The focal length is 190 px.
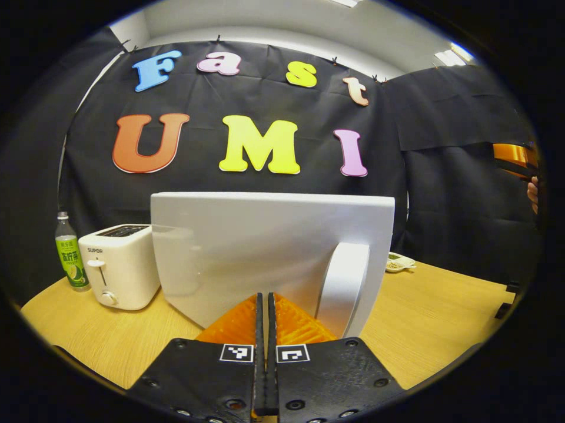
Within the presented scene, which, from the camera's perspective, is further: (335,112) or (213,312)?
(335,112)

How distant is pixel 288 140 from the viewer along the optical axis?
76.7 cm

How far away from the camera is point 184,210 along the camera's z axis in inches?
7.69

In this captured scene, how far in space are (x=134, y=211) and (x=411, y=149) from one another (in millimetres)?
1431

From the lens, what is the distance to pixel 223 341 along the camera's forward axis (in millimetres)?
76

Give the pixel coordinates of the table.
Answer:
(426, 317)

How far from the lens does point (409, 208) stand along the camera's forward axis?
95.1 centimetres

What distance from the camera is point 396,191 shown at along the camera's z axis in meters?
0.957

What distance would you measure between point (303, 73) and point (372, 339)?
1.265 meters

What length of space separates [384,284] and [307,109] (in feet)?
2.930

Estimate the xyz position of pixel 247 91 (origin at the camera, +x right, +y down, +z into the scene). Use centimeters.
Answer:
(-15.0, -63.1, 69.4)

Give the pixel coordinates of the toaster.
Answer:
[120, 273]

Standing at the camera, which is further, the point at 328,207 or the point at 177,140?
the point at 177,140

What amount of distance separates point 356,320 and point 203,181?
658mm

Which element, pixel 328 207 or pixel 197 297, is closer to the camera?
pixel 328 207

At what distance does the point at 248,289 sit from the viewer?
0.547ft

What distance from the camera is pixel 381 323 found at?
249 millimetres

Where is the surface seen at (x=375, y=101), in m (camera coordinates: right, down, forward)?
(0.632, -0.825, 0.929)

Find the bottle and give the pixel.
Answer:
(69, 253)

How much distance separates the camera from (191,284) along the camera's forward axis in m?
0.206
